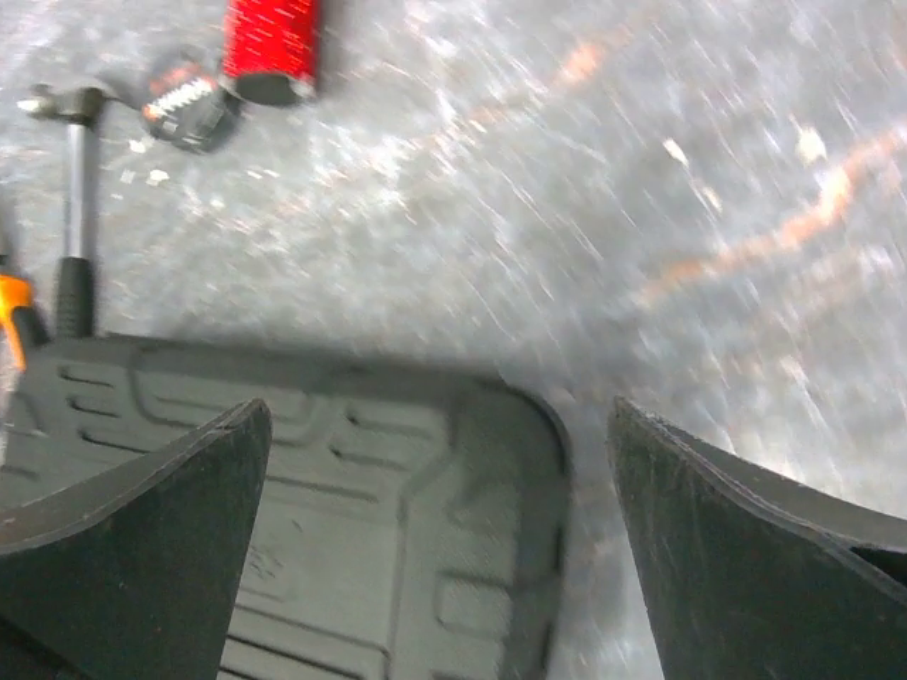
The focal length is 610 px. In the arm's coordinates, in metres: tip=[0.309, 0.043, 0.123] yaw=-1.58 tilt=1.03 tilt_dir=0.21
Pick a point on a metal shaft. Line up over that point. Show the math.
Metal shaft: pixel (80, 173)
Spot straight below the gripper: (492, 412)
Offset right in the picture ≈ -0.259 m
Offset up in the picture ≈ 0.136 m
Picture right, in the arm's axes = (cos(yaw), sin(yaw)) = (cos(-1.58), sin(-1.58)) = (-0.009, -1.000)
Picture up, in the arm's axes = (-sin(yaw), cos(yaw)) = (1.000, -0.009)
Move = offset right × picture right + offset up × picture up = -0.259 × (-0.009, -1.000) + 0.136 × (1.000, -0.009) = (0.138, 0.258) m
Goal = tip + move = (0.309, 0.043) + (0.138, 0.258) = (0.447, 0.301) m
Length of the move = √(0.138² + 0.258²) = 0.293 m
Lined up to begin with (within 0.02 m)? 0.293 ≥ 0.02, so no
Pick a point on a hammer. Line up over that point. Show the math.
Hammer: pixel (75, 105)
Spot straight below the gripper: (492, 412)
Offset right in the picture ≈ -0.253 m
Offset up in the picture ≈ 0.171 m
Picture right, in the arm's axes = (cos(yaw), sin(yaw)) = (cos(-1.58), sin(-1.58)) = (-0.009, -1.000)
Picture up, in the arm's axes = (-sin(yaw), cos(yaw)) = (1.000, -0.009)
Move = offset right × picture right + offset up × picture up = -0.253 × (-0.009, -1.000) + 0.171 × (1.000, -0.009) = (0.173, 0.251) m
Goal = tip + move = (0.309, 0.043) + (0.173, 0.251) = (0.482, 0.294) m
Length of the move = √(0.173² + 0.251²) = 0.305 m
Lined up to begin with (within 0.02 m)? 0.305 ≥ 0.02, so no
